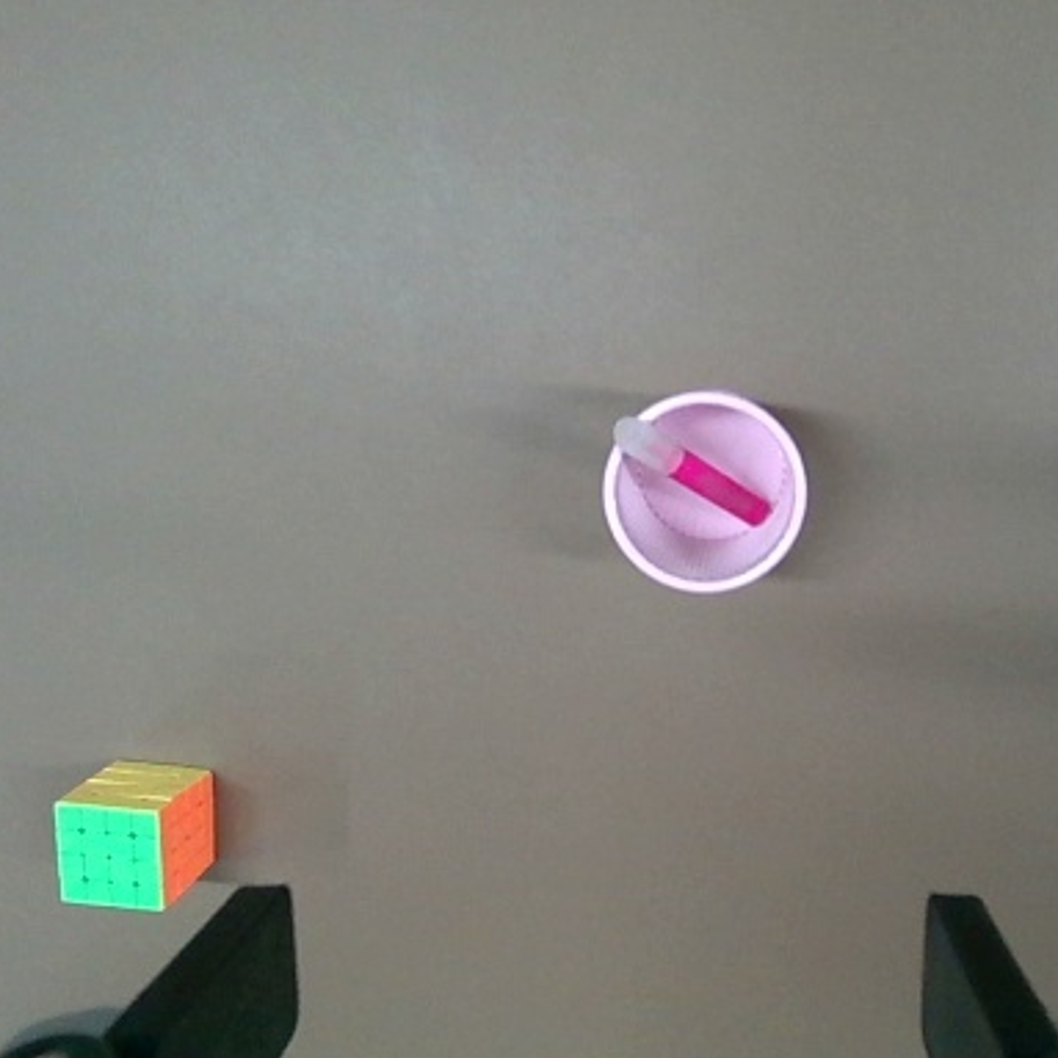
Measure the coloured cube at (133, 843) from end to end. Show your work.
Real size ≈ 8.1 cm
Edges: (133, 763), (133, 907)
Apparent size = 907 − 763 = 144 px
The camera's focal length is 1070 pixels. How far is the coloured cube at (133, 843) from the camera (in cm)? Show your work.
Depth = focal length × real size / apparent size = 1070 × 8.1 / 144 = 60.2 cm
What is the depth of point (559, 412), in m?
0.569
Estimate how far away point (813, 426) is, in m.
0.561
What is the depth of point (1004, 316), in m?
0.543
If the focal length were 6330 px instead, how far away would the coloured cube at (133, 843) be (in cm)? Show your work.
Depth = focal length × real size / apparent size = 6330 × 8.1 / 144 = 356.1 cm
